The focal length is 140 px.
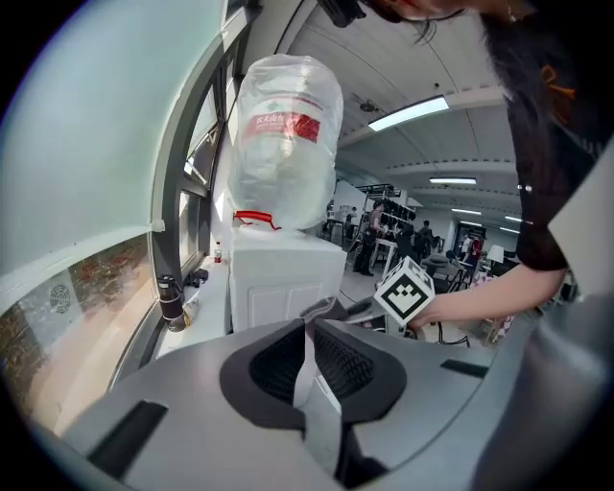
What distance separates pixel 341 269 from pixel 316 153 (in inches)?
11.48

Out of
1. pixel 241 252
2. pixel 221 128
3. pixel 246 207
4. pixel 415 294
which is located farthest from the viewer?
pixel 221 128

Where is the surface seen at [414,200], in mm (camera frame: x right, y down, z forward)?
(3840, -1669, 4430)

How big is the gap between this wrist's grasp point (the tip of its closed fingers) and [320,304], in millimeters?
158

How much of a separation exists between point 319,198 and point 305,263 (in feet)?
0.548

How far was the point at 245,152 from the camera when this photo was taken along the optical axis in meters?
0.268

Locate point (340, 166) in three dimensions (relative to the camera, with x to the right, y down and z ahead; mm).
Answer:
(954, -2452, 4018)

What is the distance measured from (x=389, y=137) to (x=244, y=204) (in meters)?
3.498

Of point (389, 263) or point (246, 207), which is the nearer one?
point (246, 207)

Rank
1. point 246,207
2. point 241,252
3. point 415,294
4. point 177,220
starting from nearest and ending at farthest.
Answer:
1. point 415,294
2. point 241,252
3. point 246,207
4. point 177,220

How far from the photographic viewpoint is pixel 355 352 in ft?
0.208

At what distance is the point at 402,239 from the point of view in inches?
72.12

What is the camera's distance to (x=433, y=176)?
9.907 feet

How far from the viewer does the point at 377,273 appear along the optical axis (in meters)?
3.061

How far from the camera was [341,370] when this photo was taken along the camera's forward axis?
0.072m

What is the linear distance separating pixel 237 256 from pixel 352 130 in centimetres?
348.3

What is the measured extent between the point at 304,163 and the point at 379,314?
0.323m

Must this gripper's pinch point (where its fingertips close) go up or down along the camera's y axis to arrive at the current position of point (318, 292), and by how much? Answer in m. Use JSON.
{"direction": "down", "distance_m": 0.059}

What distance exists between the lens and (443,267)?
4.217 feet

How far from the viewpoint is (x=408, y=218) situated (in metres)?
3.971

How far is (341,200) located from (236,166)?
4.147 metres

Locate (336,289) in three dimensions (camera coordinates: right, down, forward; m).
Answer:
(0.076, 0.116, 0.385)

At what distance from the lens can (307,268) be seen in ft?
1.037

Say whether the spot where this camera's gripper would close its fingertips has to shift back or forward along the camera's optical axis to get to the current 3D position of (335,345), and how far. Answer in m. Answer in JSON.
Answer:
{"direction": "back", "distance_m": 0.032}

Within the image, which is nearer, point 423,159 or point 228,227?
point 228,227

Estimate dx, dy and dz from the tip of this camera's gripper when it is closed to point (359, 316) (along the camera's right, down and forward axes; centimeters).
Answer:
(8.1, 7.0, 12.3)

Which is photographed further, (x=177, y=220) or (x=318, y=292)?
(x=177, y=220)
